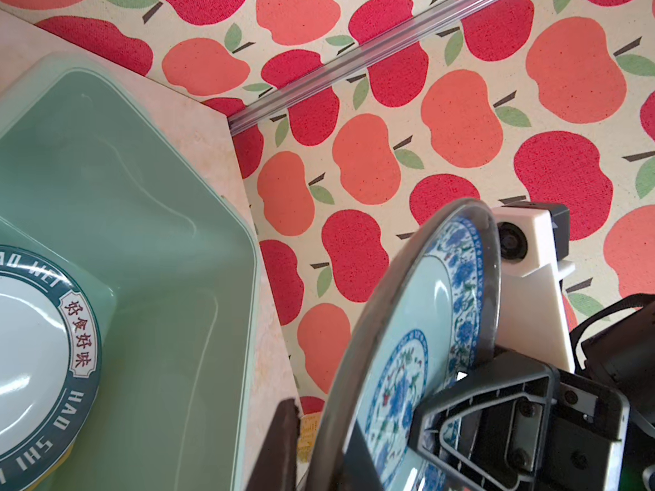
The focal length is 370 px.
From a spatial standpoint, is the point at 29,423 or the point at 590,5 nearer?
the point at 29,423

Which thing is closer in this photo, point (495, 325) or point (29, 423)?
point (495, 325)

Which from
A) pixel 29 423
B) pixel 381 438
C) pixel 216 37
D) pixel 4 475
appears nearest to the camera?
pixel 381 438

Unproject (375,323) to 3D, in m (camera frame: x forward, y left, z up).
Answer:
(0.085, -0.010, -0.016)

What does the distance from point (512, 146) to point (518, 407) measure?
62.9cm

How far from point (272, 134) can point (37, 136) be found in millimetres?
621

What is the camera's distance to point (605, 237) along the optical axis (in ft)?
2.19

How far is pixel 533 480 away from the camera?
18.7cm

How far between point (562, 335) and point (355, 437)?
0.17m

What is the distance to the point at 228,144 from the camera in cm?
80.4

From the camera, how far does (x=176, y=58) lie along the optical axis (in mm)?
613

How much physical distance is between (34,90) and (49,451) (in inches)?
10.76

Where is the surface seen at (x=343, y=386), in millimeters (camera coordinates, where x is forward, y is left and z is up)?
(81, -3, -27)

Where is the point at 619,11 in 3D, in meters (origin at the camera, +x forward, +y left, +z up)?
(0.638, -0.512, 0.385)

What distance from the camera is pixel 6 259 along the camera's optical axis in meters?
0.31

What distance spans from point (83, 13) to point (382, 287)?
58.5 cm

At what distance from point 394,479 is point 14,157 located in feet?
1.18

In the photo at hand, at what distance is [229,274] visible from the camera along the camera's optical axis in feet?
1.32

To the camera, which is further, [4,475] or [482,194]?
[482,194]

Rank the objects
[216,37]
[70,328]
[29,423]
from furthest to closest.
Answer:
[216,37] > [70,328] > [29,423]

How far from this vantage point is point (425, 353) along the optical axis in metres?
0.16

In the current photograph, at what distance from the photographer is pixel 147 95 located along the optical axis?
0.60 meters

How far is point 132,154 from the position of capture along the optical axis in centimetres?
31.7
